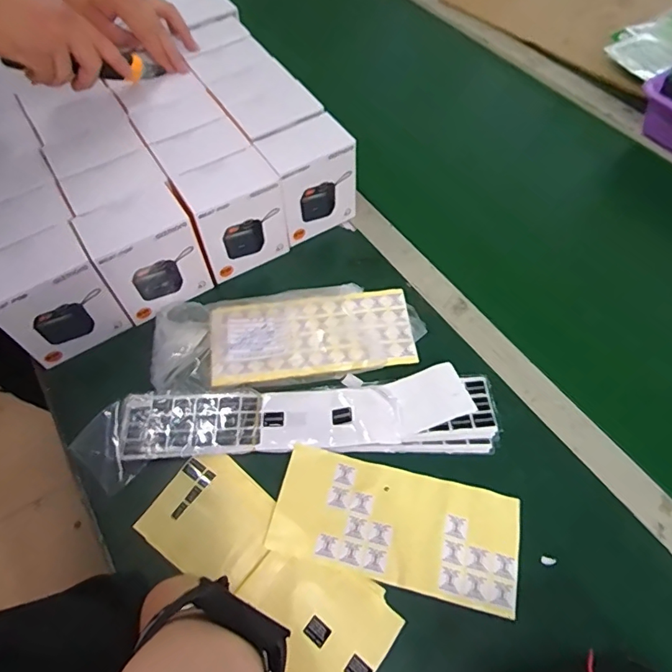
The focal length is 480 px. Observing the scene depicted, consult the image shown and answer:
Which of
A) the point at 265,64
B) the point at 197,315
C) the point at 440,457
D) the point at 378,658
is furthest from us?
the point at 265,64

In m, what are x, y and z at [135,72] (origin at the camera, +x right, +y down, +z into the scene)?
(-0.246, -0.322, 0.585)

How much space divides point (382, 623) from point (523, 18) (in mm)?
979

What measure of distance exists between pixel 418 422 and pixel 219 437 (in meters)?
0.190

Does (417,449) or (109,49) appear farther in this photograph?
(109,49)

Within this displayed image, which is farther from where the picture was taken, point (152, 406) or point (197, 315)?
point (197, 315)

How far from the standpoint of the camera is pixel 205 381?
1.611ft

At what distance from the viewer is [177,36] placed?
2.087ft

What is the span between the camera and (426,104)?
3.365 ft

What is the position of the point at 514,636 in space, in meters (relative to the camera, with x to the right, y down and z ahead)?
(0.139, 0.234, 0.373)

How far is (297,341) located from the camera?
0.507m

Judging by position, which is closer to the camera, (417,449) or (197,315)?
(417,449)

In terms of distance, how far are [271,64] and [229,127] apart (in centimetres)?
13.5

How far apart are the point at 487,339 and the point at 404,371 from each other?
0.342 ft

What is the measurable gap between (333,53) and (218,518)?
1.174 meters

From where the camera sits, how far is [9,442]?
4.774ft

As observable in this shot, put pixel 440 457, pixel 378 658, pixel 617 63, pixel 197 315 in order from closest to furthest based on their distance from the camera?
pixel 378 658 < pixel 440 457 < pixel 197 315 < pixel 617 63

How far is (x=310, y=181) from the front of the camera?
52.8 cm

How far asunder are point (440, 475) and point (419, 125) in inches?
33.75

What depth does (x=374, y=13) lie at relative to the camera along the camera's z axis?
1.067m

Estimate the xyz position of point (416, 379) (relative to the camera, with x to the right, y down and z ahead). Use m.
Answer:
(0.081, 0.044, 0.482)

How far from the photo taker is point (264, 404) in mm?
470

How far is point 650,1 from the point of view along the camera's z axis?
863mm
